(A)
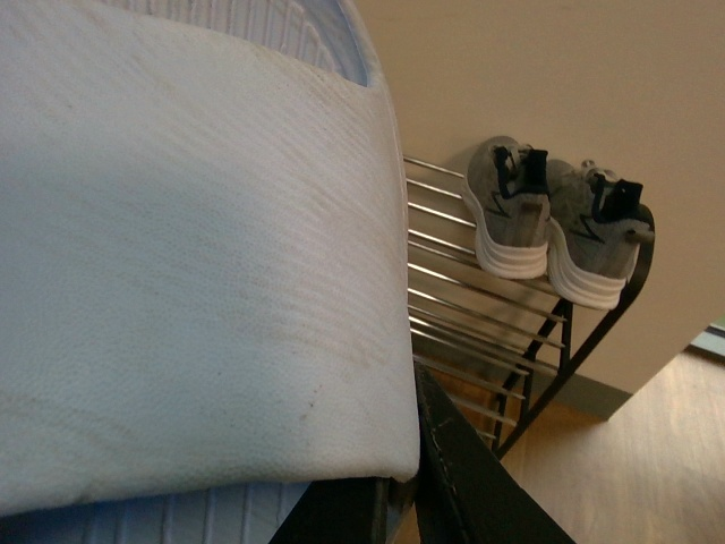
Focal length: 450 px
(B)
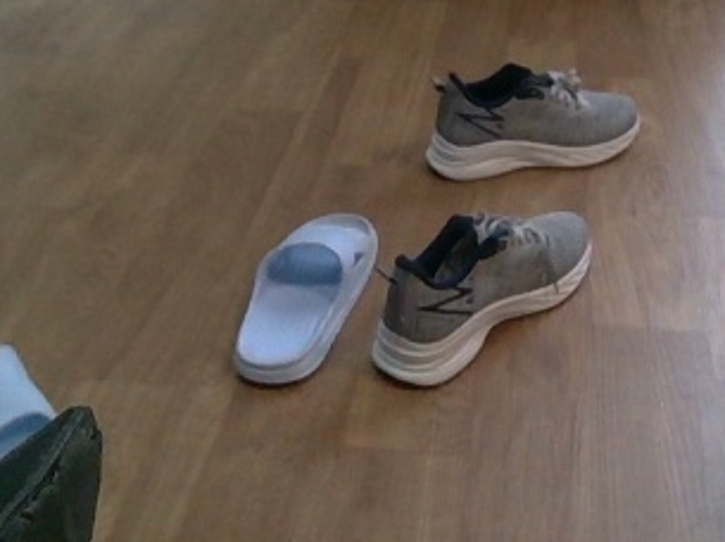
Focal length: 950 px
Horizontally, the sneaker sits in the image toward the right.
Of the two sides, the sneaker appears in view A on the right.
